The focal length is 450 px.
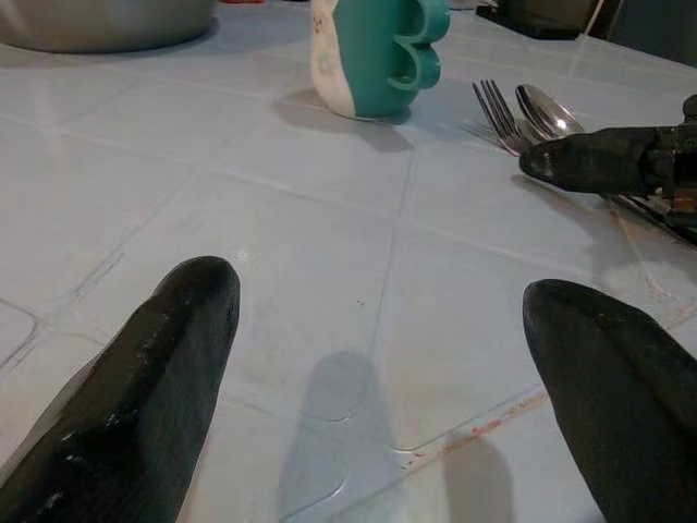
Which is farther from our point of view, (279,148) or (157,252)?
(279,148)

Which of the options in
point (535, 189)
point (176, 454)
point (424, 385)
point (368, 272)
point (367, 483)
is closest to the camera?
point (176, 454)

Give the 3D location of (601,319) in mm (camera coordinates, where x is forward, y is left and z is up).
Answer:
(74, -42, -10)

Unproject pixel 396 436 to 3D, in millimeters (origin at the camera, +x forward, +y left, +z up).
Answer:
(126, -13, -50)

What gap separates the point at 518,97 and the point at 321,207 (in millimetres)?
174

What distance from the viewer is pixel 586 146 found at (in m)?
0.215

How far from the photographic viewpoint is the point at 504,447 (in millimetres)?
126

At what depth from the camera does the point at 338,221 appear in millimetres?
204

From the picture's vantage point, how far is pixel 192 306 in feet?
0.251

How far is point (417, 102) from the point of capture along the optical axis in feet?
1.075

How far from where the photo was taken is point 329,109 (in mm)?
306

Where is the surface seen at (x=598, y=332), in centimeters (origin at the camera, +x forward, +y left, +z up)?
(7.3, -4.1, -1.2)

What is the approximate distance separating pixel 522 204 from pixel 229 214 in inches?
5.75

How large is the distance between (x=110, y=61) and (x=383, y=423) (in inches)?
14.85

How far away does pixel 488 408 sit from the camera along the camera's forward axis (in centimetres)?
13.5

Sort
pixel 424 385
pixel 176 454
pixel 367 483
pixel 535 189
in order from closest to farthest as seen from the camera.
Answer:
pixel 176 454
pixel 367 483
pixel 424 385
pixel 535 189

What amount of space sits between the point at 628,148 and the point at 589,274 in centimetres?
6.4

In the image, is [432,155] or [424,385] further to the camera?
[432,155]

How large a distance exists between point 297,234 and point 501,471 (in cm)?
12.0

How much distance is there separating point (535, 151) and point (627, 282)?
87mm

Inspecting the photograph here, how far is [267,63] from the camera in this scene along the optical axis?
0.379 m

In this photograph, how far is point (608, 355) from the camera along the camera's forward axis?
0.231 feet

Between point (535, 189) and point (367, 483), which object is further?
point (535, 189)
